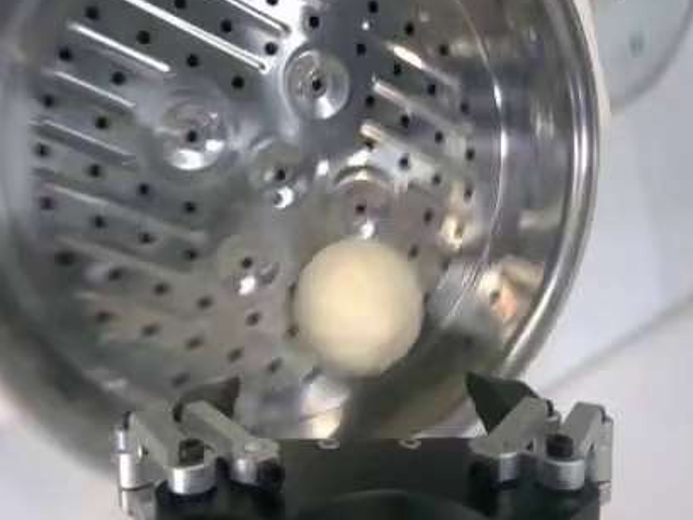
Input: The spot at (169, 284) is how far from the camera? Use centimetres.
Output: 29.3 centimetres
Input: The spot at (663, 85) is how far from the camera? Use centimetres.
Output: 57.2 centimetres
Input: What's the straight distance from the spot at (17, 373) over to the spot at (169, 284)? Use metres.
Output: 0.086 metres
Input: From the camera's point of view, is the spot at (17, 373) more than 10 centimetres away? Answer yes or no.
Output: Yes
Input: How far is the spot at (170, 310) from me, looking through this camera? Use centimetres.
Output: 29.6 centimetres
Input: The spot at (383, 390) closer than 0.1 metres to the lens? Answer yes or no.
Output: No
